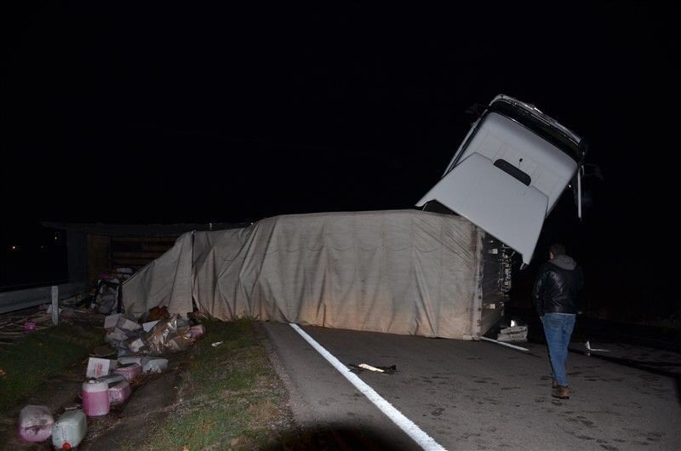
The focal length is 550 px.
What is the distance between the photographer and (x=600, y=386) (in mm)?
6172

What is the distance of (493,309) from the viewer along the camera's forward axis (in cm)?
1017

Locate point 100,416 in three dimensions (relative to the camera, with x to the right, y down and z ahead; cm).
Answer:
(-301, 240, 685)

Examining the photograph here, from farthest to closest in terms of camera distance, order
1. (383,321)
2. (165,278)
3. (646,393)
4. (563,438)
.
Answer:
(165,278) > (383,321) > (646,393) > (563,438)

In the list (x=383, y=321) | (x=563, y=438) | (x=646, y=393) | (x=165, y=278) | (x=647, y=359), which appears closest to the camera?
(x=563, y=438)

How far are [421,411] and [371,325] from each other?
5040mm

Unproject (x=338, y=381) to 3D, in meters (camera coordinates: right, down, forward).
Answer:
(-0.02, 1.69, 5.92)

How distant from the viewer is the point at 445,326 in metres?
9.39

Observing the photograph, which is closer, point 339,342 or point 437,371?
point 437,371

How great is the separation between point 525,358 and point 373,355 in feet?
7.23

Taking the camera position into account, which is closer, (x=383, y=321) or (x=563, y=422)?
(x=563, y=422)

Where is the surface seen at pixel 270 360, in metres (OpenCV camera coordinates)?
(-0.90, 1.73, 7.01)

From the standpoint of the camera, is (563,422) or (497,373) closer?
(563,422)

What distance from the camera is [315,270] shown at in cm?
1039

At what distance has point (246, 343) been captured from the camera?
8.55 meters

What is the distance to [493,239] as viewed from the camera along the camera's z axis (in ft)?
32.4

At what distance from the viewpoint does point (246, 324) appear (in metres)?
10.4

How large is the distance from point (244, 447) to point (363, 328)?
6.03m

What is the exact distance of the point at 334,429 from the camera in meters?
4.30

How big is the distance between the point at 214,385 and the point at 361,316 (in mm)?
4148

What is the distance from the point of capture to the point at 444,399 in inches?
212

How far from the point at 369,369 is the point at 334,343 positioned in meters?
2.02

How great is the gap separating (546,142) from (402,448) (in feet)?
24.0
